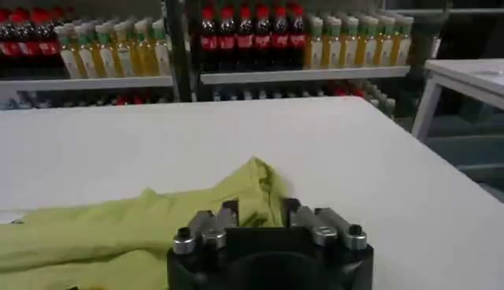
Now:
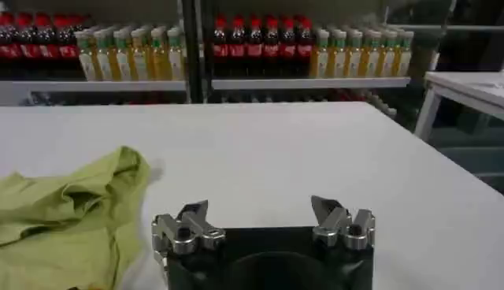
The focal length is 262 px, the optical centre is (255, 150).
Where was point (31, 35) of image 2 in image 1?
[9, 31]
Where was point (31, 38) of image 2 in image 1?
[8, 35]
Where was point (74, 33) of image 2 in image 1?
[54, 28]
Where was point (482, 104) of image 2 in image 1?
[485, 94]
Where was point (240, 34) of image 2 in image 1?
[229, 25]
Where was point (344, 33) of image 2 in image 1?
[339, 21]
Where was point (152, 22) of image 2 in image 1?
[135, 14]
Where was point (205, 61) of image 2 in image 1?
[192, 55]
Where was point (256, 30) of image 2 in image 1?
[246, 20]
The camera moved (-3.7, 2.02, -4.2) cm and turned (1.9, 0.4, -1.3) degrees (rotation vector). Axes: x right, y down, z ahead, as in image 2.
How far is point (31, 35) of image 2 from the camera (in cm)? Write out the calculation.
Same point in image 1: (9, 31)
Lens distortion: small
Without the rotation = (9, 31) rotated by (-1.9, -0.4, 1.3) degrees = (12, 35)
Disparity in x = 12 − 31 = -19 px
Pixels from centre = 12 − 255 = -243 px
Depth = (focal length × move right − pixels from centre × move ahead) / disparity = (262 × (-3.7) − (-243) × (-4.2)) / (-19) = (-969.4 − 1020.6) / (-19) = -1990 / (-19) = 104.7 cm
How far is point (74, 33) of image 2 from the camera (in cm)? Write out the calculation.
Same point in image 1: (54, 28)
Lens distortion: small
Without the rotation = (54, 28) rotated by (-1.9, -0.4, 1.3) degrees = (57, 33)
Disparity in x = 57 − 74 = -17 px
Pixels from centre = 57 − 255 = -198 px
Depth = (focal length × move right − pixels from centre × move ahead) / disparity = (262 × (-3.7) − (-198) × (-4.2)) / (-17) = (-969.4 − 831.6) / (-17) = -1801 / (-17) = 105.9 cm
